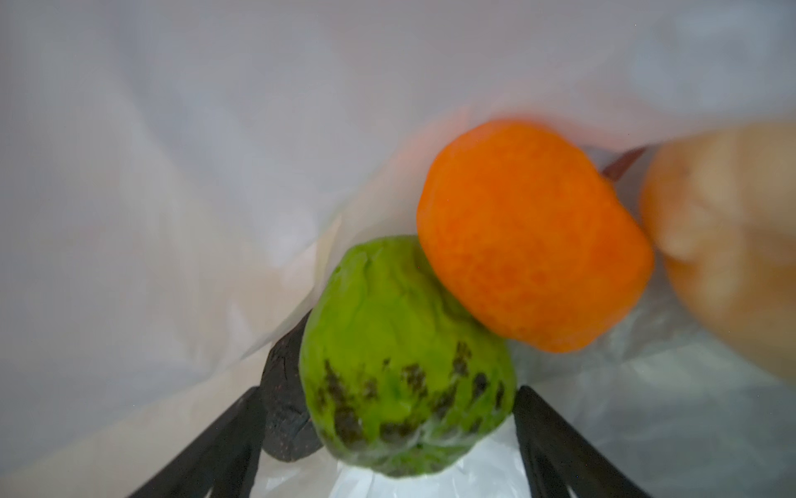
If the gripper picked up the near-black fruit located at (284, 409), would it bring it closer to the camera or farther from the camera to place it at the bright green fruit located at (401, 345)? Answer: Closer
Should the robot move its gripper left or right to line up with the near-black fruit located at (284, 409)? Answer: Left
